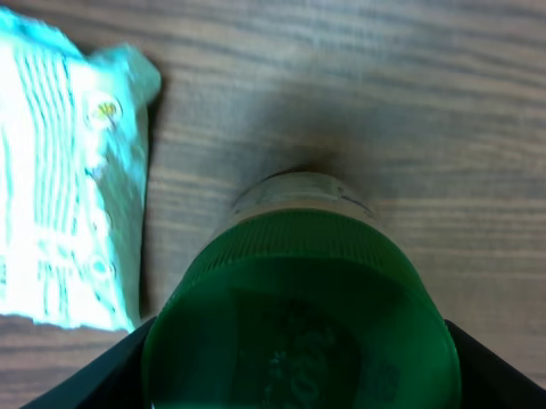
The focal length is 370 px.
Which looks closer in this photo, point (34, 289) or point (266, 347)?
point (266, 347)

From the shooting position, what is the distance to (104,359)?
0.074 meters

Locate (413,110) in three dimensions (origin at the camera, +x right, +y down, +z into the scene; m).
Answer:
(0.054, -0.036, 0.136)

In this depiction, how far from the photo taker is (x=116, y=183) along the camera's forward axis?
0.134 meters

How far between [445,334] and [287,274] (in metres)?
0.031

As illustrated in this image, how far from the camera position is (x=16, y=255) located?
0.474 ft

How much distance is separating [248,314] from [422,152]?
0.105 metres

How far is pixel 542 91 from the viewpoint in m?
0.130

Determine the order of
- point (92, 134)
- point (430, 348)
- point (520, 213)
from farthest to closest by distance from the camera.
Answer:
point (520, 213) > point (92, 134) > point (430, 348)

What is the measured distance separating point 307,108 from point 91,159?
0.076m

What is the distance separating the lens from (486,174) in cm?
13.9

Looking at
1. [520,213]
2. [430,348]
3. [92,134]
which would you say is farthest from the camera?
[520,213]

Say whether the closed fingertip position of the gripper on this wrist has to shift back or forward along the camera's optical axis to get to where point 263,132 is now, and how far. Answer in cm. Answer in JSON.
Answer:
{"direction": "forward", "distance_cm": 5.0}

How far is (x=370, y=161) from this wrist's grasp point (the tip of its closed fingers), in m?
0.077

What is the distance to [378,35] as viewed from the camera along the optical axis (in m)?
0.131

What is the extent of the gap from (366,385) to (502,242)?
113 mm

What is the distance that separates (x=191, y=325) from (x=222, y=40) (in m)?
0.108

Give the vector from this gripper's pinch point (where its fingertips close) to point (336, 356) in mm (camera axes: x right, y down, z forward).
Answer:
(3, -7, -28)

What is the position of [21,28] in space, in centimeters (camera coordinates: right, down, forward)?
(-7.6, -5.4, 11.9)

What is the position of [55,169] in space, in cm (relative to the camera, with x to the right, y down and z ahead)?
(-7.3, -1.2, 13.1)

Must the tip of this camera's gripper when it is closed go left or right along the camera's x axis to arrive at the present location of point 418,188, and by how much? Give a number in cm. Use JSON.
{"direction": "right", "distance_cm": 5.0}

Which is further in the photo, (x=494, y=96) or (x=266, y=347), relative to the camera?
(x=494, y=96)

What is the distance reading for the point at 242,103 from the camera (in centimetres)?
14.2

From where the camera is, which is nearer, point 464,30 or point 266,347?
point 266,347

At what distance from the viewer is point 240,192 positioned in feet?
0.496

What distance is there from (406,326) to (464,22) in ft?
0.386

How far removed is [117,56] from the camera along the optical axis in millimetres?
121
